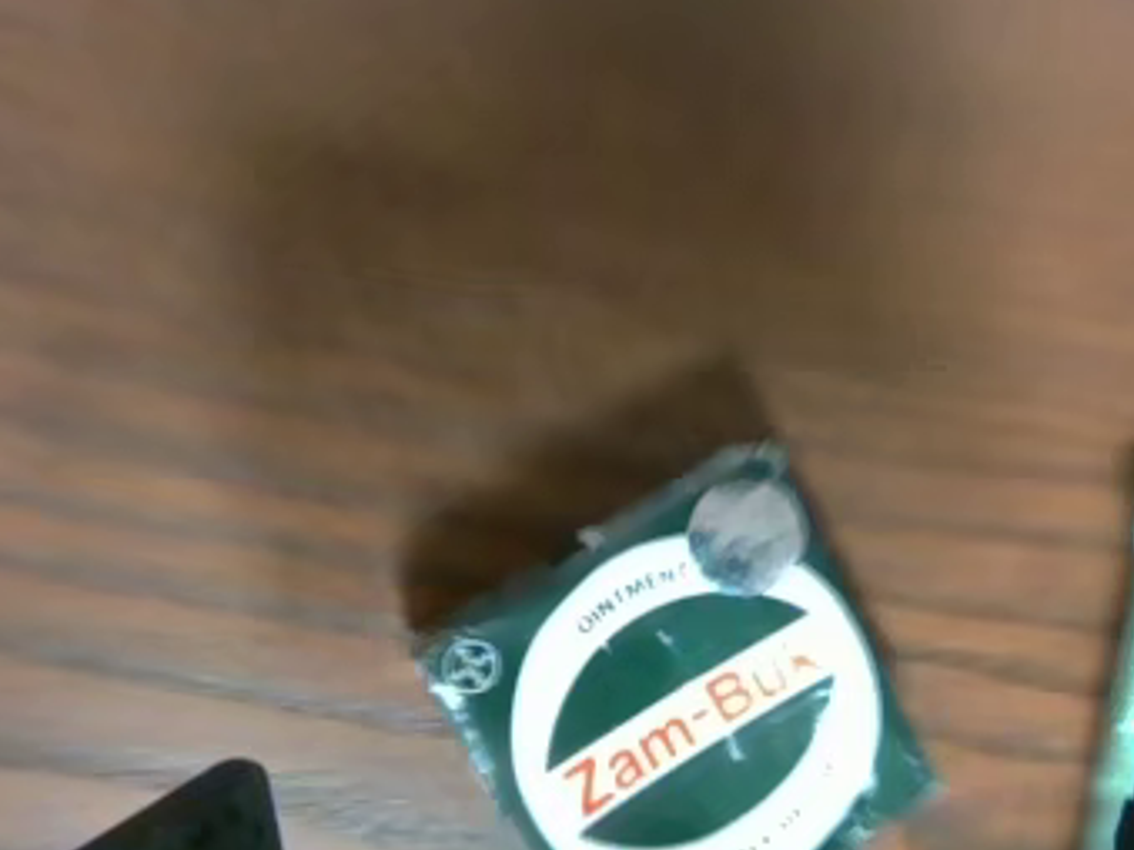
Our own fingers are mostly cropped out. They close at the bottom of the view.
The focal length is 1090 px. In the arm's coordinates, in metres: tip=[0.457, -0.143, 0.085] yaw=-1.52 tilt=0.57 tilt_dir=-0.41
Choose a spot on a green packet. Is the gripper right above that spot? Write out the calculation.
Green packet: at (657, 684)
Where the gripper would land: (558, 695)
Gap right in the picture: about 0.014 m
Gap up in the picture: about 0.001 m
Picture right, in the arm's axes = (cos(yaw), sin(yaw)) = (cos(-1.52), sin(-1.52)) = (0.051, -0.999)
Picture up, in the arm's axes = (-sin(yaw), cos(yaw)) = (0.999, 0.051)
Move = gap right * picture right + gap up * picture up = 0.014 * (0.051, -0.999) + 0.001 * (0.999, 0.051) = (0.002, -0.014) m
Goal = tip + move = (0.457, -0.143) + (0.002, -0.014) = (0.459, -0.157) m
Distance to move = sqrt(0.002^2 + (-0.014)^2) = 0.014 m
Lined up (within 0.02 m)? 0.014 < 0.02, so yes
